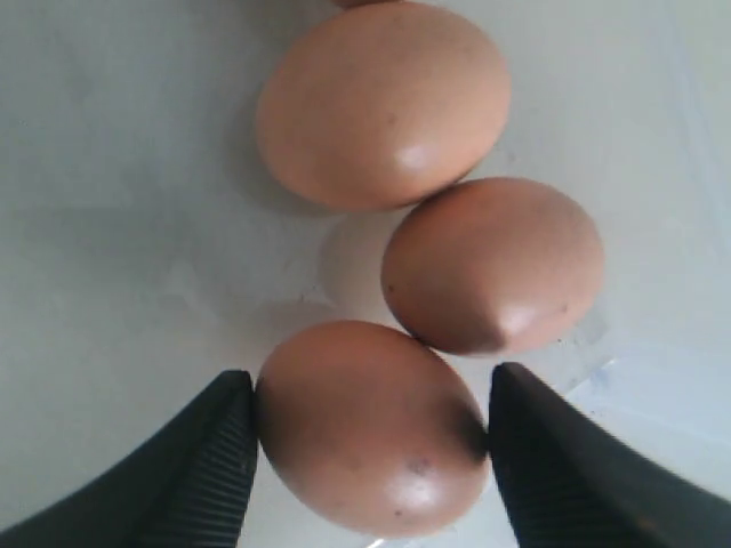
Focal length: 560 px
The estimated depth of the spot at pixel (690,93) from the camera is 20.6 cm.
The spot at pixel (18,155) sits 12.7 cm from the camera.
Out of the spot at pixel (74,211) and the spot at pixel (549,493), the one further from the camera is the spot at pixel (74,211).
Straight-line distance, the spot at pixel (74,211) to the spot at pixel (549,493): 11.5 cm.
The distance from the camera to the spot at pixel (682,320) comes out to 21.2 cm.
